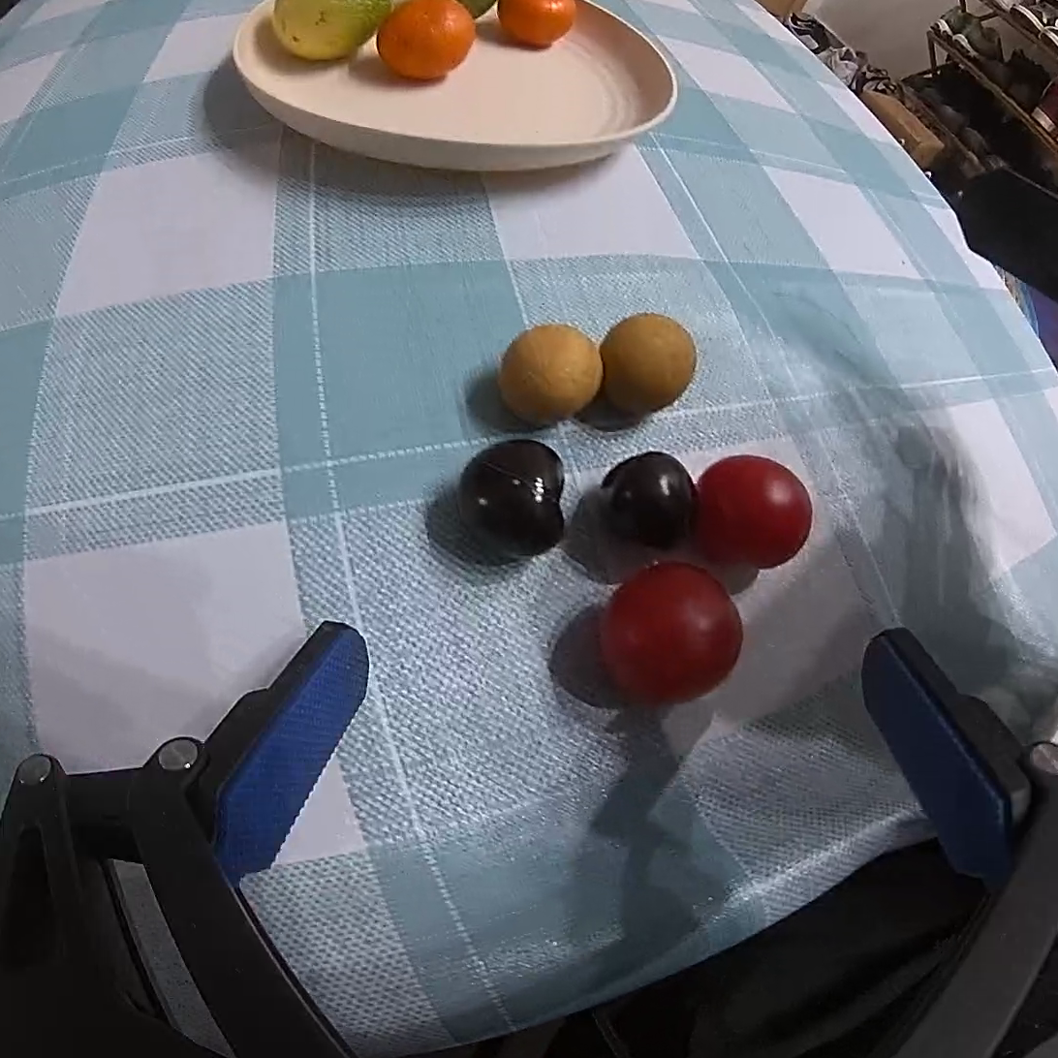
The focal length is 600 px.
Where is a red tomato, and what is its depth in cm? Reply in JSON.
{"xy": [670, 629], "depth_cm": 11.8}
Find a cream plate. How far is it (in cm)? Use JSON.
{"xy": [514, 108], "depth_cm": 22.2}
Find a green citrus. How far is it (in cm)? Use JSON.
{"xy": [331, 4], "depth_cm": 16.7}
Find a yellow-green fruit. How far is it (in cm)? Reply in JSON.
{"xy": [552, 371], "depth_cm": 14.2}
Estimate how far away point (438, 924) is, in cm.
9.4
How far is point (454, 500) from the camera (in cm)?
14.2
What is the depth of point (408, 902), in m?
0.094
